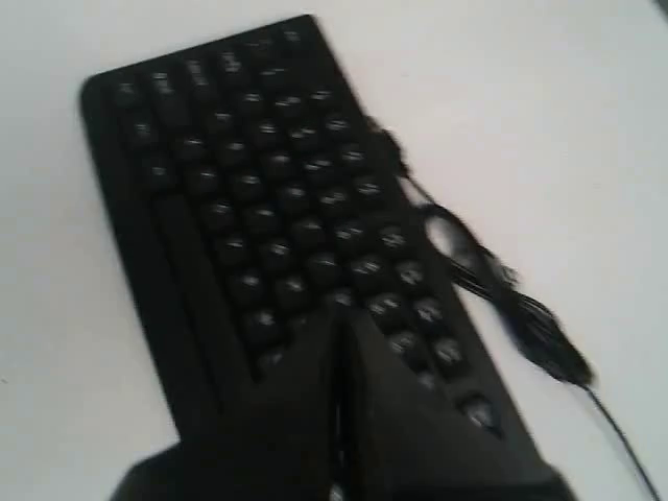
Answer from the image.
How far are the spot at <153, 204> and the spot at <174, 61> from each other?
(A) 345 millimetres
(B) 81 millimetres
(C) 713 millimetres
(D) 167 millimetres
B
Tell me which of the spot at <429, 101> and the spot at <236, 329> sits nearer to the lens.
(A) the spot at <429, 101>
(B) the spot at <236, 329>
B
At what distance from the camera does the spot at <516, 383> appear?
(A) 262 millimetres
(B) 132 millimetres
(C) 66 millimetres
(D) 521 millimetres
A
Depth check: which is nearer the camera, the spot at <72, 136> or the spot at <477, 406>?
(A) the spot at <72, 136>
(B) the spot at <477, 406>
B
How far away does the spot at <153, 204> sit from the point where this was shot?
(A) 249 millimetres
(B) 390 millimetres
A
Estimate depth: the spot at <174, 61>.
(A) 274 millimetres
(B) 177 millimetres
A
